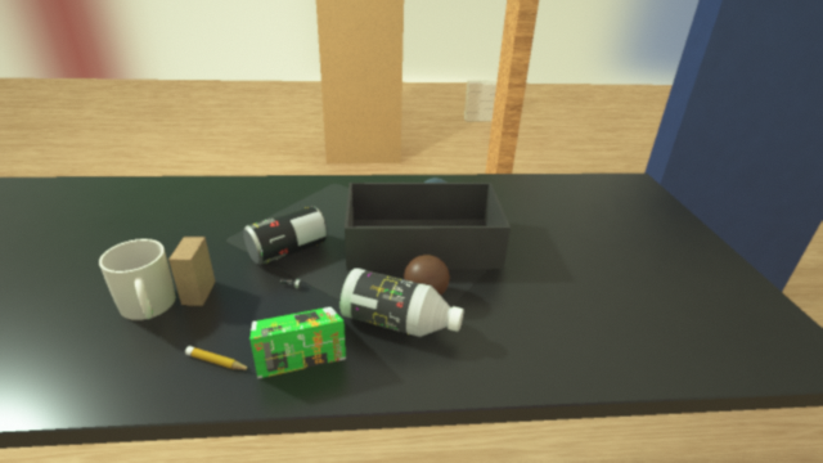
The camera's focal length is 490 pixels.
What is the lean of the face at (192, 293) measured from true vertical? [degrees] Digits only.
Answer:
0
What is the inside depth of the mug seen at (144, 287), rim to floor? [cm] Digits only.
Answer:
8.1
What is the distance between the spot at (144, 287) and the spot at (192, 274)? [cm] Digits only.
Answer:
6.0
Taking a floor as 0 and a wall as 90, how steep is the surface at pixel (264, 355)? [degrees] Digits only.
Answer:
90
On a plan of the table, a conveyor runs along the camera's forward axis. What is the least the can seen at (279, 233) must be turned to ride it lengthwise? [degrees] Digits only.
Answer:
51
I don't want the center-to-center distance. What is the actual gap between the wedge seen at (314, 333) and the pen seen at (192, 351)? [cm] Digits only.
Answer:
0.6
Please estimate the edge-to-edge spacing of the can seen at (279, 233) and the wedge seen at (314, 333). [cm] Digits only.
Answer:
11.5
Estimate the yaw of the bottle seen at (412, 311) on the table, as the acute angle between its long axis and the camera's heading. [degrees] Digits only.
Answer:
72
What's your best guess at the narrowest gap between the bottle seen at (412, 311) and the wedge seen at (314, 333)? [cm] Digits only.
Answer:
0.7
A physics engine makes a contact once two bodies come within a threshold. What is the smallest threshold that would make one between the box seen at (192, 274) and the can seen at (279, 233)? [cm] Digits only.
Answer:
6.7
